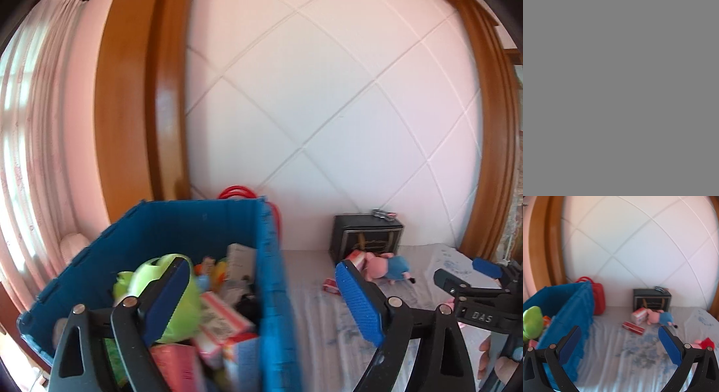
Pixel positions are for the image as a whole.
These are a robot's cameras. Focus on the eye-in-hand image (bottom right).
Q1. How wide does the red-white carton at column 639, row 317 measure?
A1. About 12.1 centimetres

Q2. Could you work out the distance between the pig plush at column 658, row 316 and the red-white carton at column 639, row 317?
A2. About 13.5 centimetres

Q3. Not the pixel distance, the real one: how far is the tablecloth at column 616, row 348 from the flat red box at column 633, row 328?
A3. About 17.2 centimetres

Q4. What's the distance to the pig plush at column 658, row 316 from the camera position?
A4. About 56.9 centimetres

